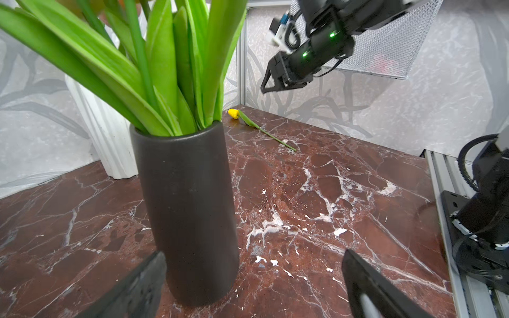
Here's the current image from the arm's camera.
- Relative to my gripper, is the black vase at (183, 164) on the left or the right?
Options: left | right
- left
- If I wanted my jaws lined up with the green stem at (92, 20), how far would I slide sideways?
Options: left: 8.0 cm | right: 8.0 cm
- left: 8.0 cm
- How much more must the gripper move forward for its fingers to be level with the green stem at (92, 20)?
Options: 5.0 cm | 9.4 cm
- 5.0 cm
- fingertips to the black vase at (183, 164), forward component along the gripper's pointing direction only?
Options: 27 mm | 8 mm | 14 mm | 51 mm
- 51 mm
